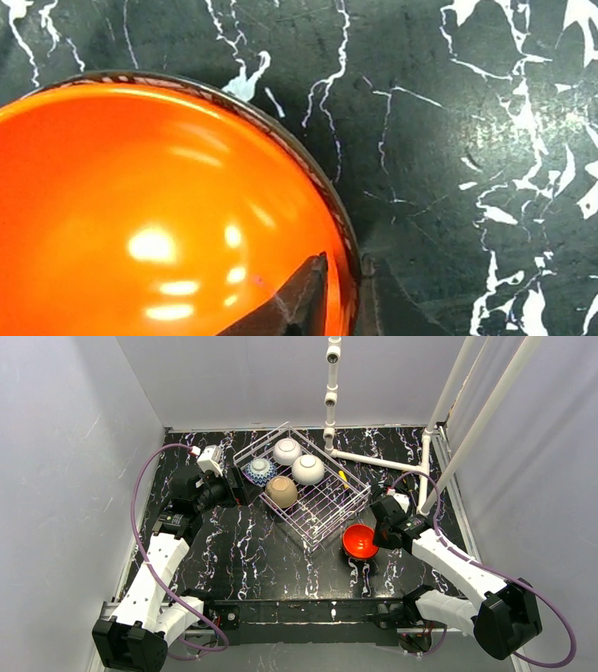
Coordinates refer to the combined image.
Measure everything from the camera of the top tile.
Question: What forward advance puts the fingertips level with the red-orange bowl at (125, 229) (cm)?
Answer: 2.0 cm

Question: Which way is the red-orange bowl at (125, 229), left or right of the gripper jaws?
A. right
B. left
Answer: B.

